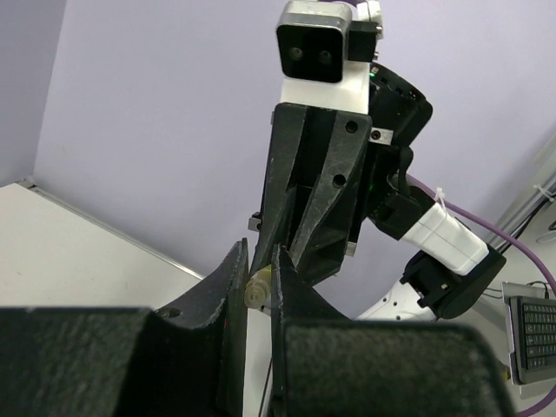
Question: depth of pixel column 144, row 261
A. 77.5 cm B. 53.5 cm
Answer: A. 77.5 cm

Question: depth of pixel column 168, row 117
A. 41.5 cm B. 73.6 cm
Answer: B. 73.6 cm

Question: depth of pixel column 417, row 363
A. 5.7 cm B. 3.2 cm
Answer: B. 3.2 cm

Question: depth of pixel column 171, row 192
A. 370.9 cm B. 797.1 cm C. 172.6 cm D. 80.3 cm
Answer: D. 80.3 cm

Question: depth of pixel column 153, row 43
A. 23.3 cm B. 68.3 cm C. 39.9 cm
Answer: B. 68.3 cm

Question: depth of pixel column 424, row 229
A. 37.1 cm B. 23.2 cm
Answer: A. 37.1 cm

